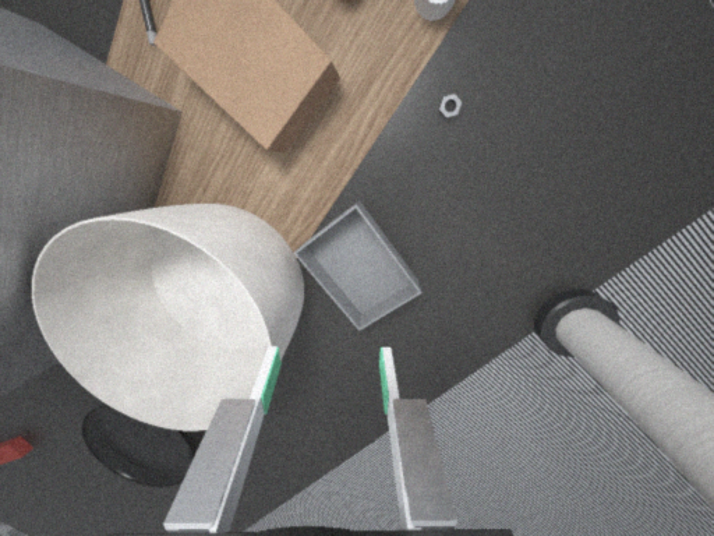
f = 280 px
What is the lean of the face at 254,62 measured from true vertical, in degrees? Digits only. 90
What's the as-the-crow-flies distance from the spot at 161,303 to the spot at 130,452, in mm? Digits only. 376
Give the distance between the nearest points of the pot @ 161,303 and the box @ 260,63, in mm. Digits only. 83
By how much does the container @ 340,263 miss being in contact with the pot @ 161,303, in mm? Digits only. 14
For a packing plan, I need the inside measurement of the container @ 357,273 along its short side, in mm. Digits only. 90
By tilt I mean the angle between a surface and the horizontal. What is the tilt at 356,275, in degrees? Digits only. 0
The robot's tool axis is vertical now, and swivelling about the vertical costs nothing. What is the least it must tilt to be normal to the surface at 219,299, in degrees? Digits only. 0
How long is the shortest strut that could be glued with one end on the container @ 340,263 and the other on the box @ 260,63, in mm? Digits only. 96
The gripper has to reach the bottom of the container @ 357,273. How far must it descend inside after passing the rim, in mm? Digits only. 37
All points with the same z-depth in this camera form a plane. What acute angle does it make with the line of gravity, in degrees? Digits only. 69
